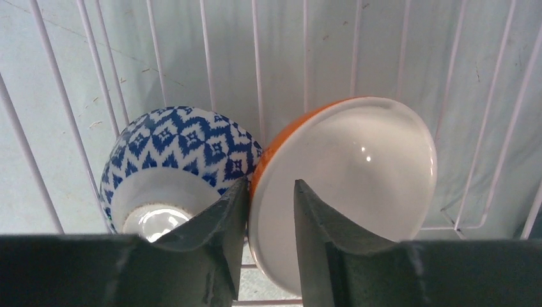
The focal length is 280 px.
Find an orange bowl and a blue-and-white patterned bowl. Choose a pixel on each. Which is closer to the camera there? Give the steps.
Orange bowl: at (358, 173), depth ≈ 17.5 cm
Blue-and-white patterned bowl: at (186, 144), depth ≈ 15.4 cm
Compare the depths: 15.4 < 17.5
Closer: blue-and-white patterned bowl
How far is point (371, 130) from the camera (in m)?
0.158
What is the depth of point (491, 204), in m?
0.236
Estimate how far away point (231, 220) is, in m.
0.089
